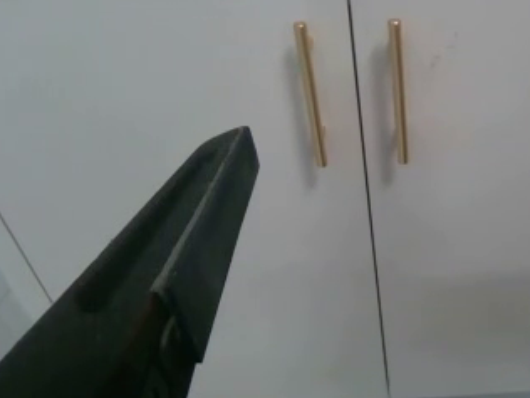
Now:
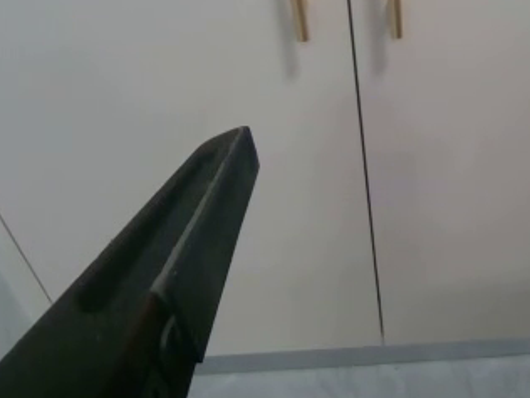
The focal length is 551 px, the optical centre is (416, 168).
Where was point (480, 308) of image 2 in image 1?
[478, 367]
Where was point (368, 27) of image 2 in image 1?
[377, 148]
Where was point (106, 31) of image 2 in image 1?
[149, 154]
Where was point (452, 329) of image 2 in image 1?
[452, 385]
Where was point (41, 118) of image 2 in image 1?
[89, 222]
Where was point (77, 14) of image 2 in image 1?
[125, 142]
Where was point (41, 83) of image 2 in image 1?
[90, 195]
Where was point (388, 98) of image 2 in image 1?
[395, 202]
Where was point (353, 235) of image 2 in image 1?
[363, 311]
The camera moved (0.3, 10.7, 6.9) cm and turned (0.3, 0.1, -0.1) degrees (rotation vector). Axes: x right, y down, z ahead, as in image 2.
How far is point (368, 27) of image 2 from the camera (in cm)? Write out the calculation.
In image 1: (377, 148)
Lens distortion: small
Without the rotation = (377, 148) rotated by (-0.3, -0.1, 0.1) degrees = (376, 151)
Parallax in y = 151 - 27 = 124 px
Pixels from centre = 151 - 168 = -17 px
Depth = (focal length * move down - pixels from centre * move ahead) / parallax = (551 * 10.7 - (-17) * 6.9) / 124 = (5895.7 - (-117.3)) / 124 = 6013 / 124 = 48.5 cm
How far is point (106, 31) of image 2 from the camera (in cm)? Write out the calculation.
In image 1: (149, 154)
Lens distortion: small
Without the rotation = (149, 154) rotated by (-0.3, -0.1, 0.1) degrees = (148, 156)
Parallax in y = 156 - 31 = 125 px
Pixels from centre = 156 - 168 = -12 px
Depth = (focal length * move down - pixels from centre * move ahead) / parallax = (551 * 10.7 - (-12) * 6.9) / 125 = (5895.7 - (-82.8)) / 125 = 5978.5 / 125 = 47.8 cm
